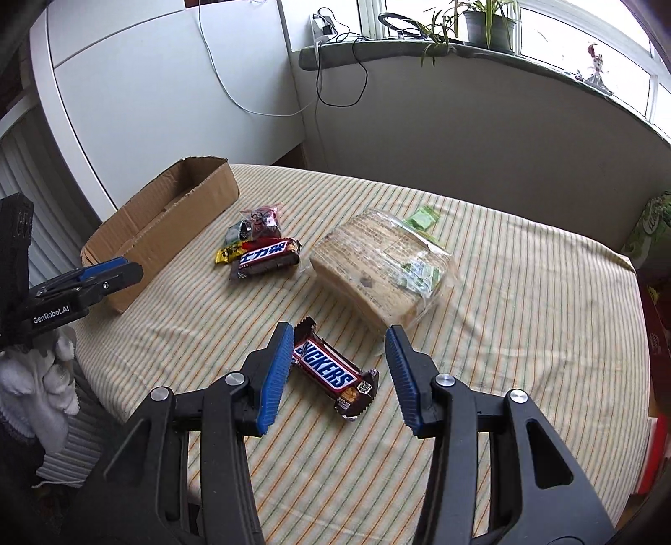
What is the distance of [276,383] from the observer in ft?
0.271

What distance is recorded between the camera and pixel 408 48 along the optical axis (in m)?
0.437

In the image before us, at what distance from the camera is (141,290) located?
0.264 m

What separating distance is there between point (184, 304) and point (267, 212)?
0.454 ft

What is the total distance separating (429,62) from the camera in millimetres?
442

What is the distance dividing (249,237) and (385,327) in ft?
0.653

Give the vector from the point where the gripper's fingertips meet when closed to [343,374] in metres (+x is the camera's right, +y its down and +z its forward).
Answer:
(0.003, 0.038, 0.036)

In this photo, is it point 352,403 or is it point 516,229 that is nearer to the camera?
point 352,403

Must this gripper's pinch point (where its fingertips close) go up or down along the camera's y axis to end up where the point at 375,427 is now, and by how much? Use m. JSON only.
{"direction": "down", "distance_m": 0.077}

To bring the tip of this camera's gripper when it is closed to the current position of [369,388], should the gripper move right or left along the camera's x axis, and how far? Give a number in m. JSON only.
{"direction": "right", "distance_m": 0.021}

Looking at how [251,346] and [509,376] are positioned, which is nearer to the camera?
[509,376]

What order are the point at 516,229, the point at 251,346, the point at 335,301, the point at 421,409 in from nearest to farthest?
1. the point at 421,409
2. the point at 251,346
3. the point at 335,301
4. the point at 516,229

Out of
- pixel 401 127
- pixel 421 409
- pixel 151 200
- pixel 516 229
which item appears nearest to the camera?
pixel 421 409

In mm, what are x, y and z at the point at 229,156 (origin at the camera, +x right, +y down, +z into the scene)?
(-272, -274, 571)

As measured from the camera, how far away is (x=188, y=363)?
0.652ft

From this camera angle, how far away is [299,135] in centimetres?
76.9

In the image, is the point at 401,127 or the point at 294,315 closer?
the point at 294,315

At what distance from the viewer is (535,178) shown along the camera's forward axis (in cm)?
49.3

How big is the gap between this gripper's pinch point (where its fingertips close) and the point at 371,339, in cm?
8.0

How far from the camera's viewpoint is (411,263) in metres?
0.194

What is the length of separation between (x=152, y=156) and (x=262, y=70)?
38.0 centimetres

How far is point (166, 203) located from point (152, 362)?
314 mm

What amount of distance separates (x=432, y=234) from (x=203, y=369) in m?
0.265

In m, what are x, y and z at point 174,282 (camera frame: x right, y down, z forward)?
(-0.195, 0.021, 0.266)

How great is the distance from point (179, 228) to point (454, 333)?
1.093 feet

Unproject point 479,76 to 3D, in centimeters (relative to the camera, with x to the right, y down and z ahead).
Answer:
(32.5, -43.1, 40.4)

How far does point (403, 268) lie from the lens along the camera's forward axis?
19.3 centimetres
